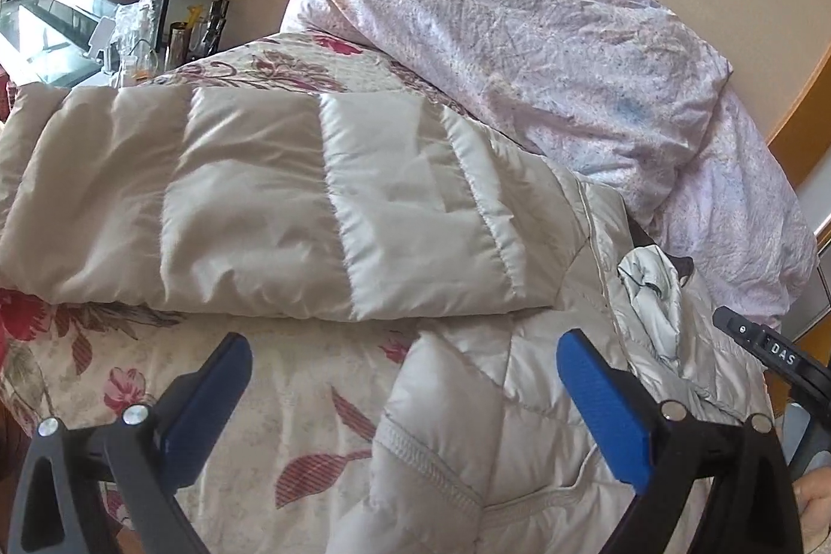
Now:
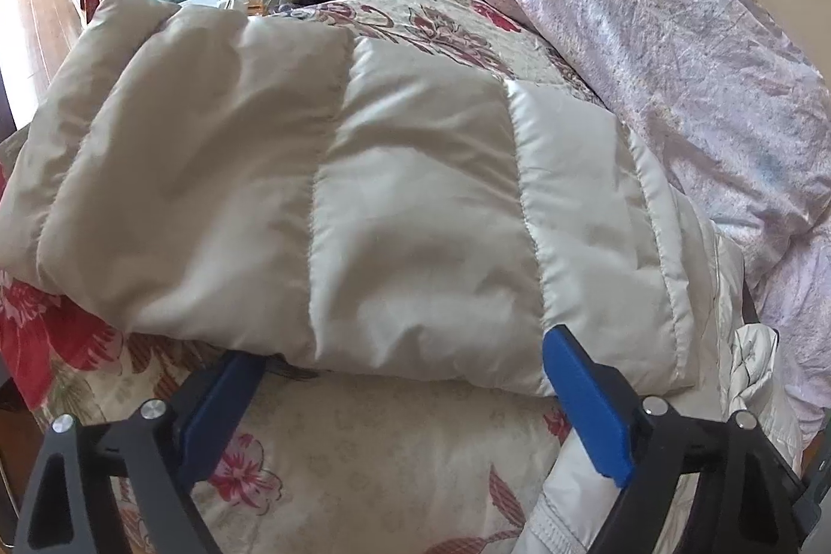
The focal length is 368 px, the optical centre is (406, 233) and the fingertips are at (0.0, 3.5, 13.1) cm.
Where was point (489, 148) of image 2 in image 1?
[293, 147]
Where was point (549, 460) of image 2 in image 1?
[396, 384]
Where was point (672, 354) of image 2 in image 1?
[498, 275]
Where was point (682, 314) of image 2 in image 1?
[508, 241]
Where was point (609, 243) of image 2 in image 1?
[411, 196]
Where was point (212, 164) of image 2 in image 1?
[99, 192]
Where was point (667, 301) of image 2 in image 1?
[484, 233]
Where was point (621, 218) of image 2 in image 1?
[422, 175]
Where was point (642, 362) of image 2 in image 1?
[456, 283]
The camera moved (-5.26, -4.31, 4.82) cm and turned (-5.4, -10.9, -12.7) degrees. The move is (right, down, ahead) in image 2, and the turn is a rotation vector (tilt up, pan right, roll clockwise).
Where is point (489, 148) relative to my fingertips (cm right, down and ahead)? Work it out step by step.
In image 1: (293, 147)
Lens distortion: too large to triangulate
Depth ≈ 17.3 cm
Right of the camera = (x - centre x) · depth / focal length = (489 - 406) · 17.3 / 368 = 3.9 cm
Down from the camera = (y - centre y) · depth / focal length = (148 - 233) · 17.3 / 368 = -4.0 cm
Offset = (right, down, depth) - fingertips = (3.9, -4.0, 17.3) - (0.0, 3.5, 13.1) = (3.9, -7.5, 4.2) cm
If I closed now, would that point be between the fingertips? no
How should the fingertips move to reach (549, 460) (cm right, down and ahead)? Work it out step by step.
In image 1: (396, 384)
Lens distortion: too large to triangulate
Depth ≈ 13.8 cm
Right of the camera ≈ 6.7 cm
Down from the camera ≈ 10.6 cm
Offset = (right, down, depth) - fingertips = (6.7, 10.6, 13.8) - (0.0, 3.5, 13.1) = (6.7, 7.1, 0.7) cm
If I closed now, would that point be between the fingertips? no
